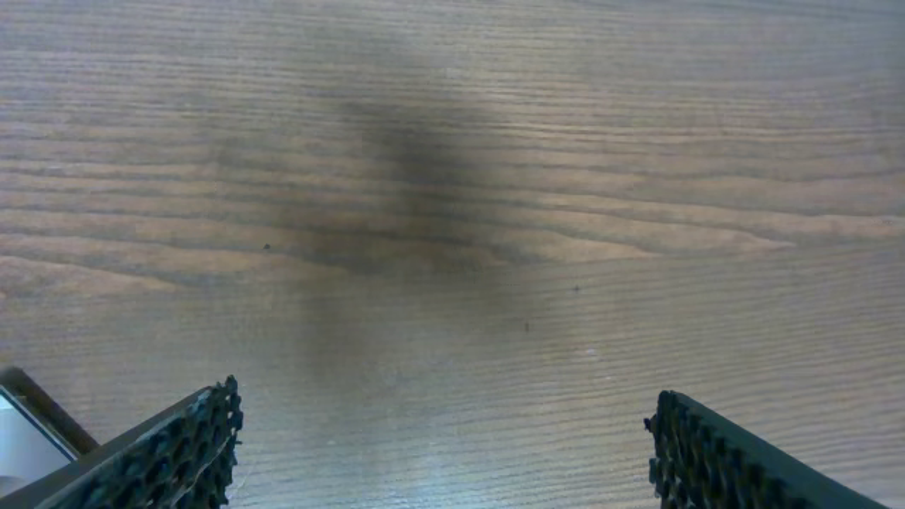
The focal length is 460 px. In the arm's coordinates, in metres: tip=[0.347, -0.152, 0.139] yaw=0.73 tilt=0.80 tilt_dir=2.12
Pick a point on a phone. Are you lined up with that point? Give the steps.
Phone: at (45, 440)
Spot straight below the gripper: (399, 414)
Error right in the picture ≈ -0.149 m
Error up in the picture ≈ -0.013 m
Picture right, in the arm's axes = (cos(yaw), sin(yaw)) = (cos(0.73), sin(0.73)) = (0.745, 0.667)
Picture up, in the arm's axes = (-sin(yaw), cos(yaw)) = (-0.667, 0.745)
Move = error right × picture right + error up × picture up = -0.149 × (0.745, 0.667) + (-0.013) × (-0.667, 0.745) = (-0.102, -0.109) m
Target = tip + move = (0.347, -0.152) + (-0.102, -0.109) = (0.245, -0.261) m
Length of the move = √((-0.102)² + (-0.109)²) = 0.149 m
Lined up (within 0.02 m)? 0.149 ≥ 0.02, so no
